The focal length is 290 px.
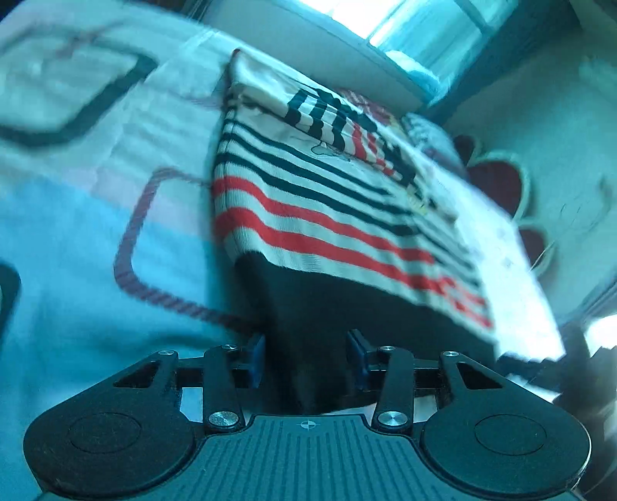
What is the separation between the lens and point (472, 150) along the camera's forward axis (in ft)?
6.366

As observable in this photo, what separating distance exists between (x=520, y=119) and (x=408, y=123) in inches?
38.81

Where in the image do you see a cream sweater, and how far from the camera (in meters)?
(328, 216), 0.240 meters

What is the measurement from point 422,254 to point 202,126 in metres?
0.254

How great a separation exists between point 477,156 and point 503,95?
0.665m

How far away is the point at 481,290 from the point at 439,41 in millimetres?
3460

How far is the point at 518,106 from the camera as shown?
156.3 cm

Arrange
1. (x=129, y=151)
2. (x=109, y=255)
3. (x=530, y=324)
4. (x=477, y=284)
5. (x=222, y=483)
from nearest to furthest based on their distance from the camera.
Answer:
1. (x=222, y=483)
2. (x=109, y=255)
3. (x=129, y=151)
4. (x=477, y=284)
5. (x=530, y=324)

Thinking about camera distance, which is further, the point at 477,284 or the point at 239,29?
the point at 239,29

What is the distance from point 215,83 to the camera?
27.8 cm

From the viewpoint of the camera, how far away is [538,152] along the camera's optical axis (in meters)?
1.439

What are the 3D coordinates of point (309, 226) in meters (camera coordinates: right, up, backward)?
(0.001, 0.033, -0.218)

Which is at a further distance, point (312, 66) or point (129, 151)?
point (312, 66)

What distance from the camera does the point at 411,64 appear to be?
6.511 feet

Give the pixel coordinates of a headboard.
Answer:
[498, 185]

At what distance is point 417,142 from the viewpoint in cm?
166.5

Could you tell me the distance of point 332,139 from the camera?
13.58 inches

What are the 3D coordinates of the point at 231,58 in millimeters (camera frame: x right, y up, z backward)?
(-119, 329, -344)

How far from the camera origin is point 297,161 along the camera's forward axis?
0.267 m

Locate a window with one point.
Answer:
(424, 31)
